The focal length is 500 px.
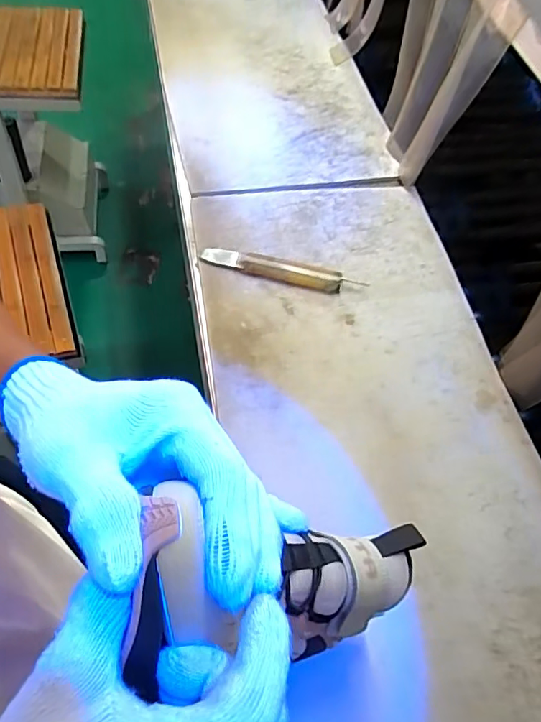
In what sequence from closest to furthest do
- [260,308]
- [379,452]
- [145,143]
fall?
[379,452] → [260,308] → [145,143]

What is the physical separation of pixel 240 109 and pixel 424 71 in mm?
251

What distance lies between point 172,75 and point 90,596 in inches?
32.95

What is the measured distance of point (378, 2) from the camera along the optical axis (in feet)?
2.818

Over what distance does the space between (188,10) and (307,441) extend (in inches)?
33.02

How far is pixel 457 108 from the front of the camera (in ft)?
2.102

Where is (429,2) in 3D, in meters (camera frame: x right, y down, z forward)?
(0.185, -0.422, 0.694)

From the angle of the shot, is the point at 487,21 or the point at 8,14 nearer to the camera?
the point at 487,21

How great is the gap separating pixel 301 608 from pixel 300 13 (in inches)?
40.84

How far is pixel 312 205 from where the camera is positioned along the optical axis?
0.679 m

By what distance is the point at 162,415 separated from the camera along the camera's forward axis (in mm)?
236

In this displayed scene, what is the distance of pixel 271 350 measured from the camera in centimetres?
53.5

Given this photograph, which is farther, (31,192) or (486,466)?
(31,192)

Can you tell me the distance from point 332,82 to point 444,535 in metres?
0.714

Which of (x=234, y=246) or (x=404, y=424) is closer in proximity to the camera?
(x=404, y=424)

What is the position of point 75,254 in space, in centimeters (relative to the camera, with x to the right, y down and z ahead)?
(-60.8, -31.2, 154.0)

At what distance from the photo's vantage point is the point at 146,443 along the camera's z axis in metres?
0.233

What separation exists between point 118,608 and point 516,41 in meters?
0.599

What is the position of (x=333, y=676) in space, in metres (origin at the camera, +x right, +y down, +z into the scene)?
(0.047, 0.242, 0.358)

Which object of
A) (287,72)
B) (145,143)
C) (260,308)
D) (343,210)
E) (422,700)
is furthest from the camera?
(145,143)

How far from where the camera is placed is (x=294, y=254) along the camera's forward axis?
62.5 centimetres

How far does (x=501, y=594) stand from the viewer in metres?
0.415

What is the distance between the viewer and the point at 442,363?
55.5 centimetres
